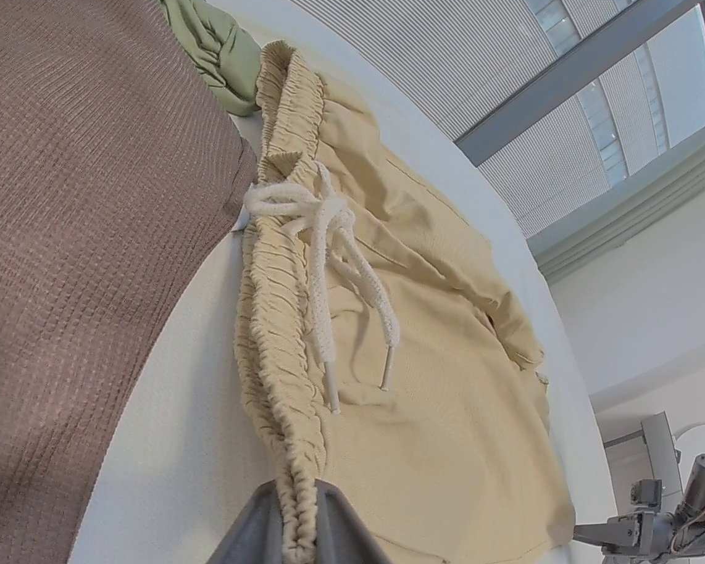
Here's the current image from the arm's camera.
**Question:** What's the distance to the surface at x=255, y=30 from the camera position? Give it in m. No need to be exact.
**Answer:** 0.33 m

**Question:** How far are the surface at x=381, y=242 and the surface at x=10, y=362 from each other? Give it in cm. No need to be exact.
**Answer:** 18 cm

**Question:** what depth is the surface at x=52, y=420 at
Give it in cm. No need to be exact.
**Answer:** 5 cm

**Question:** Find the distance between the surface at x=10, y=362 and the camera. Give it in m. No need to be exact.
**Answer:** 0.05 m

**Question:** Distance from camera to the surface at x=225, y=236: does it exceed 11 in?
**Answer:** no

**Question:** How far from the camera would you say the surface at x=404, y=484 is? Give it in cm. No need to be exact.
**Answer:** 15 cm

